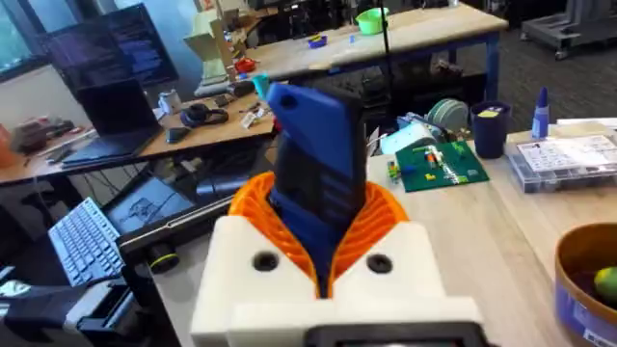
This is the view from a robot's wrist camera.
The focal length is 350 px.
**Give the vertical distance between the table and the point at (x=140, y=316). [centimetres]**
19.3

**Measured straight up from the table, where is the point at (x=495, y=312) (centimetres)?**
0.0

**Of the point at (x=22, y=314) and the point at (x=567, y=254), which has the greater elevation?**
point at (x=22, y=314)

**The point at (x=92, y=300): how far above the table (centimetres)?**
18.6

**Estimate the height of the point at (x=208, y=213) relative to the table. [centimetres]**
28.7

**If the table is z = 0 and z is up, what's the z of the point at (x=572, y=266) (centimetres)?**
4.0

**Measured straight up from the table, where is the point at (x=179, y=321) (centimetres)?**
23.7

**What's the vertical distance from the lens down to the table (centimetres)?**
43.2

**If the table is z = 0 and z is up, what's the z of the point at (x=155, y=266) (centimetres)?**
27.7

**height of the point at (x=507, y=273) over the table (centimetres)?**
0.0

